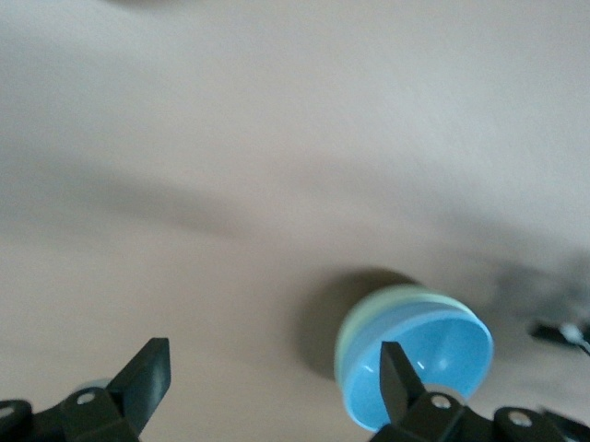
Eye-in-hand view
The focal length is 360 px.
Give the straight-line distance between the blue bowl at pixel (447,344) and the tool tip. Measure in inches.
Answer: 8.4 inches
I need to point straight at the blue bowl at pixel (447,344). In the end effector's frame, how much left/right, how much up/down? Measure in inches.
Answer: right: 5.7 inches, then down: 2.3 inches
